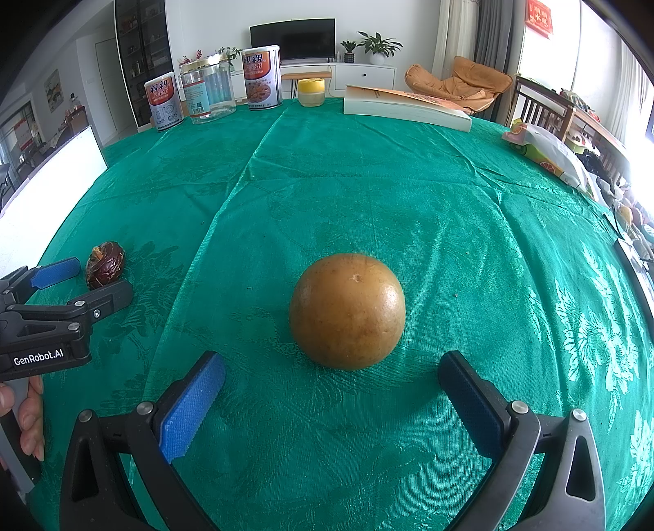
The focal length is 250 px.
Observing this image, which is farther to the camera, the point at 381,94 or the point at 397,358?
the point at 381,94

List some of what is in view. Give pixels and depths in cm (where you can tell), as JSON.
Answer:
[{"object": "clear jar", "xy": [209, 93]}, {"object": "small yellow-lidded jar", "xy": [312, 92], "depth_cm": 32.8}, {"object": "round brownish-orange fruit", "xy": [348, 311], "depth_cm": 8.5}, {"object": "white board", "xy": [49, 184]}, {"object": "chestnut", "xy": [104, 264]}, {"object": "thick book", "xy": [405, 107], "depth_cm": 29.7}]

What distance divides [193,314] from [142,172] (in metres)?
0.27

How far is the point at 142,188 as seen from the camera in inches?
8.53

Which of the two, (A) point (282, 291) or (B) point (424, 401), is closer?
(B) point (424, 401)

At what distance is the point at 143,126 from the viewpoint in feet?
6.81

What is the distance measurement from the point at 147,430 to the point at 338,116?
39.2cm

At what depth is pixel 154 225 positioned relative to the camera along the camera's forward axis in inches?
6.86

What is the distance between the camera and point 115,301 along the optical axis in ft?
0.36

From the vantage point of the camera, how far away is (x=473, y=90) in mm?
1133

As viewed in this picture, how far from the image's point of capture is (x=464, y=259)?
148 mm

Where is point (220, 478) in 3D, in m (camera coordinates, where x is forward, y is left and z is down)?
(0.077, 0.048, 0.087)

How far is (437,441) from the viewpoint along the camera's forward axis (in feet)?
0.29

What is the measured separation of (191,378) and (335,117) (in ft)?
1.17

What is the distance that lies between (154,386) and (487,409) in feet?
0.49

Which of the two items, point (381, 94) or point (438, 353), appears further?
point (381, 94)

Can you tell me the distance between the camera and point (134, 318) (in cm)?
12.3

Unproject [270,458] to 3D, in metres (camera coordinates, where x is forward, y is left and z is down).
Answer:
(0.085, 0.025, 0.075)
